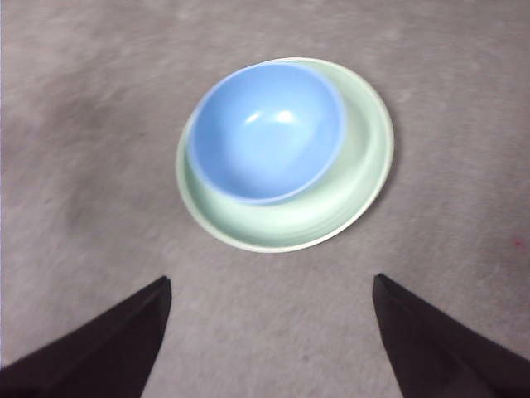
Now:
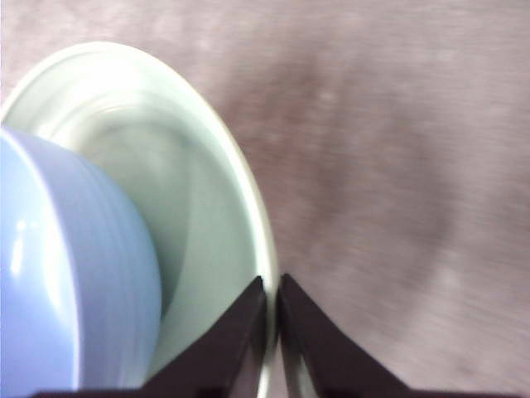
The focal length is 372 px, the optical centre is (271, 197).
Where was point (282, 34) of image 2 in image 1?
[231, 19]
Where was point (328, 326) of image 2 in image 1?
on the gripper
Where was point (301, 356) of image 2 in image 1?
on the gripper
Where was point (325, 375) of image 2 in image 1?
on the gripper
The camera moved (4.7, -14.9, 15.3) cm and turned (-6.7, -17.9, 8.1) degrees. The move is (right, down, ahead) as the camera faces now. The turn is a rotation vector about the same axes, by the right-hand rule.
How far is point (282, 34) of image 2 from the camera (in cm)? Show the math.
In image 1: (231, 19)
Lens distortion: small
Without the rotation = (231, 19) rotated by (6.7, 17.9, -8.1) degrees = (319, -39)
Shift in y = -39 - 34 = -73 px
Pixels from centre = -39 - 197 = -236 px
Depth = (focal length × move down - pixels from centre × move ahead) / shift = (372 × (-14.9) - (-236) × 15.3) / (-73) = (-5542.8 - (-3610.8)) / (-73) = -1932 / (-73) = 26.5 cm
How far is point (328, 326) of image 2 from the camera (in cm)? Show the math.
In image 1: it moves with the camera, so can't triangulate
Depth by eye ≈ 8.8 cm
